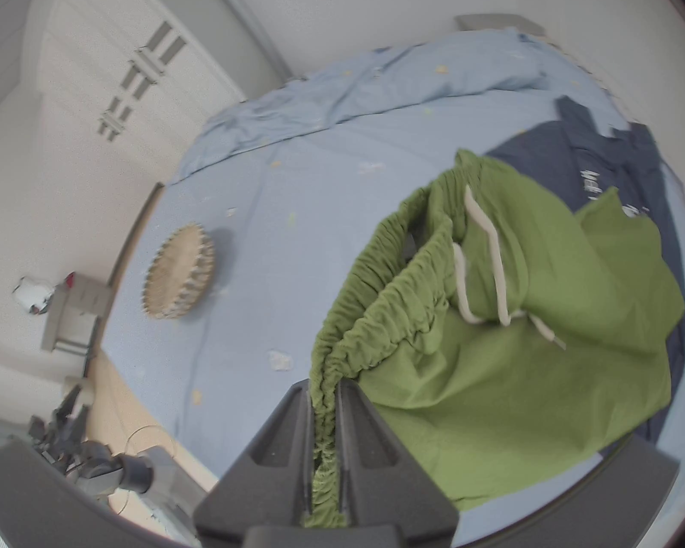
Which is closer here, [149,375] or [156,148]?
[149,375]

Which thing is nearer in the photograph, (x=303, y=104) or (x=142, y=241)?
(x=303, y=104)

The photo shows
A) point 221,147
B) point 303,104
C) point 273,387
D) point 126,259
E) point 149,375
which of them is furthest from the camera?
point 126,259

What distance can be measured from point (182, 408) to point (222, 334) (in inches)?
8.26

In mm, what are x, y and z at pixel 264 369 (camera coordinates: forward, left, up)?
(346, 130, -164)

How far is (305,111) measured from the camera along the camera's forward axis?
0.565 m

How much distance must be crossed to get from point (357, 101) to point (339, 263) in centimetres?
46.8

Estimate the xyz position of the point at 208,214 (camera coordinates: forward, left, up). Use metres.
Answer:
(0.623, 0.430, 0.191)

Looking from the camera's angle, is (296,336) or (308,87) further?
(308,87)

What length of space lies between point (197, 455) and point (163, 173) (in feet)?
7.683

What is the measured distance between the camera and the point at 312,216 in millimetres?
438

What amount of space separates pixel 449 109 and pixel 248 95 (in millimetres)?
1145

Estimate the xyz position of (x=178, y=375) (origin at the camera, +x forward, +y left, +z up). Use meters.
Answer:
(0.413, 0.383, -0.246)

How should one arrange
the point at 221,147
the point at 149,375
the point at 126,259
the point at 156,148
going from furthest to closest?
1. the point at 126,259
2. the point at 156,148
3. the point at 221,147
4. the point at 149,375

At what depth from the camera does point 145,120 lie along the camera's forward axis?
1.015 metres

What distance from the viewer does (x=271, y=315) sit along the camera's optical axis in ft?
1.257

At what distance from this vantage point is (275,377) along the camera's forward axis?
1.094 feet

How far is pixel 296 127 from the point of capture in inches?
23.25

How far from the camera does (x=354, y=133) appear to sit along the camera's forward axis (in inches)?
19.66

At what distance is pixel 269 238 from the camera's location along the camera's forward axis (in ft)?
1.511

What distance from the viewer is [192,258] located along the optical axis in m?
0.547

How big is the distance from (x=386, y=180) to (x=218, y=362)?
1.605 ft

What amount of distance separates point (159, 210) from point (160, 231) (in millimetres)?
229
